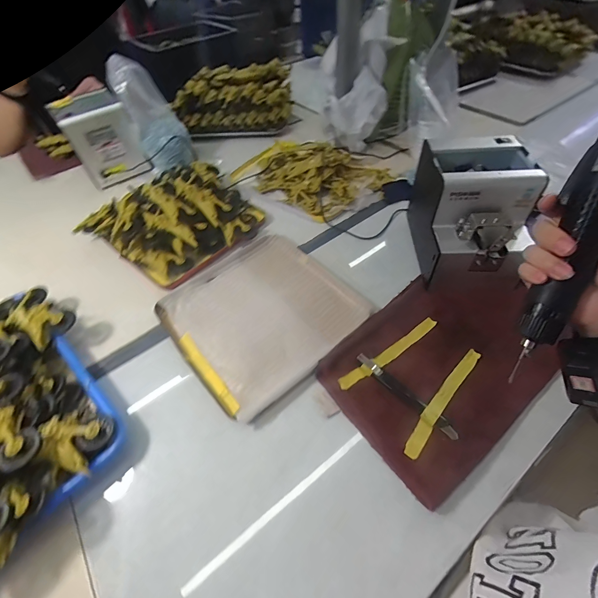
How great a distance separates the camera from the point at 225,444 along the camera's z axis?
14.18 inches

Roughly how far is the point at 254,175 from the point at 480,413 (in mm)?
591

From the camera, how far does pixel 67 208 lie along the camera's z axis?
672 millimetres

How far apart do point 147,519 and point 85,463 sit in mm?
87

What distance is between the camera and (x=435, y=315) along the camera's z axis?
0.435m

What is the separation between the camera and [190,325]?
1.520 feet

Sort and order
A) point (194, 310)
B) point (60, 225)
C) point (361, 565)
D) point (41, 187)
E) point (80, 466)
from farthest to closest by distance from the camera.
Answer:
point (41, 187) > point (60, 225) > point (194, 310) > point (80, 466) > point (361, 565)

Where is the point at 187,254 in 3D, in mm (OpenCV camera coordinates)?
(-192, -77, 540)

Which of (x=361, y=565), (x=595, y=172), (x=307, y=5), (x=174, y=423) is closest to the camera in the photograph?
(x=595, y=172)

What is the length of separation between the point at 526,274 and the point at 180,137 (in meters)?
0.682

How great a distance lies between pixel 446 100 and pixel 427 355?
0.476 m

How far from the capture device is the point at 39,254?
591 mm

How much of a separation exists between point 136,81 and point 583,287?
2.511ft

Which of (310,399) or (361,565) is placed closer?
(361,565)

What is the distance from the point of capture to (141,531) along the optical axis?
0.316 meters

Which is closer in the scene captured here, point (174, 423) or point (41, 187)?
point (174, 423)

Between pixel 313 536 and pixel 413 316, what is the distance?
11.28 inches

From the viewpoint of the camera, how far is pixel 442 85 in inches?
22.00

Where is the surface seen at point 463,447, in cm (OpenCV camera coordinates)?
(17.7, 15.9, 33.7)

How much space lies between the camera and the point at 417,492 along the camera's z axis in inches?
12.51

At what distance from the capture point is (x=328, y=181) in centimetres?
63.3

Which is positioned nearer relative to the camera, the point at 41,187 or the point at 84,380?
the point at 84,380

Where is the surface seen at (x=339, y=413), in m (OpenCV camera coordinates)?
(0.048, 0.136, 0.374)
